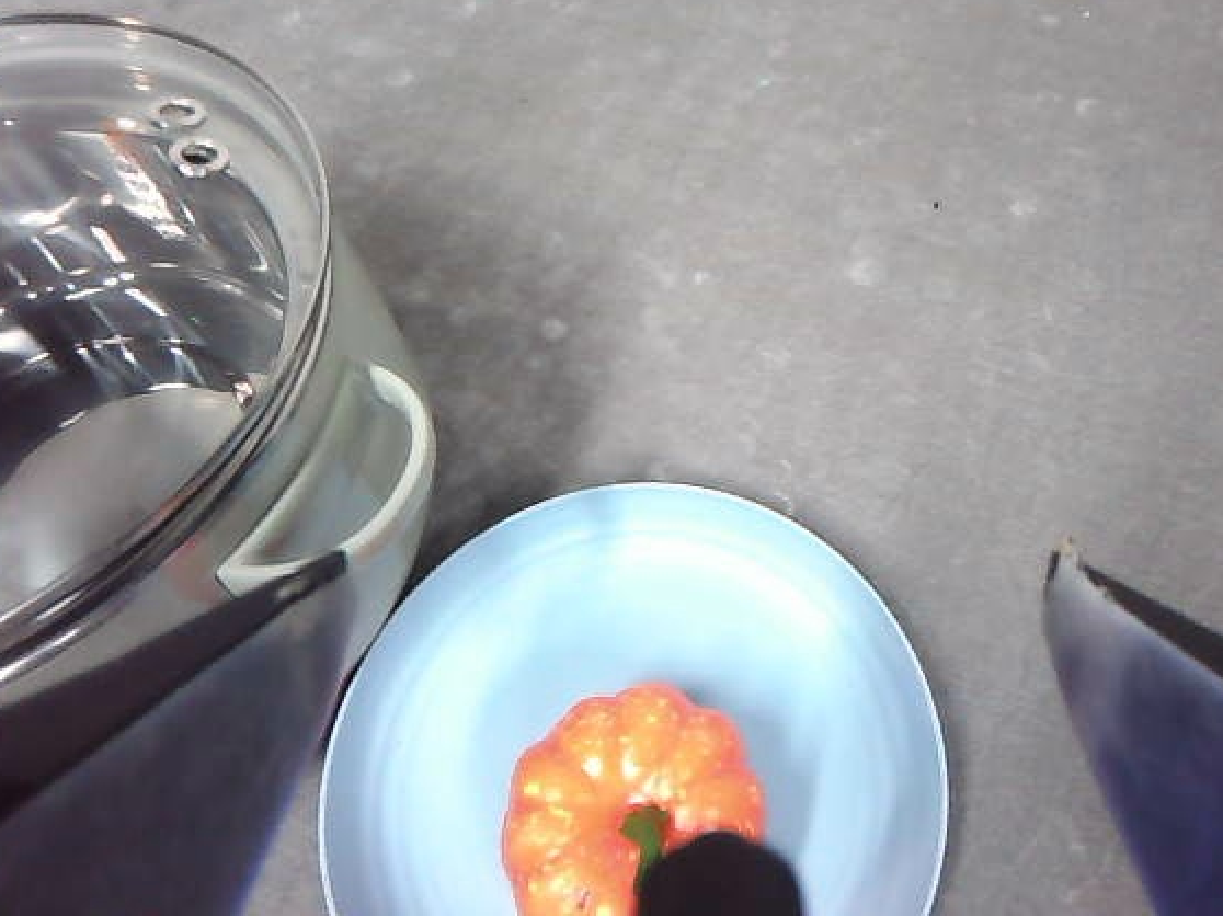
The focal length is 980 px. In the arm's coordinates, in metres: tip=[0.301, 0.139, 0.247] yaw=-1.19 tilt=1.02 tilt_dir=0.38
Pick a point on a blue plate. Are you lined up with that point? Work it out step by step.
Blue plate: at (610, 588)
Where the gripper would land if lowered straight down: (689, 863)
Offset right in the image ≈ -0.032 m
Offset up in the image ≈ 0.103 m
Image right, in the arm's axes = (cos(yaw), sin(yaw)) = (cos(-1.19), sin(-1.19)) = (0.372, -0.928)
Image up, in the arm's axes = (-sin(yaw), cos(yaw)) = (0.928, 0.372)
Move = offset right * image right + offset up * image up = -0.032 * (0.372, -0.928) + 0.103 * (0.928, 0.372) = (0.084, 0.068) m
Target = tip + move = (0.301, 0.139) + (0.084, 0.068) = (0.385, 0.207) m
Length of the move = sqrt(0.084^2 + 0.068^2) = 0.108 m
Lined up (within 0.02 m)? 0.108 >= 0.02, so no
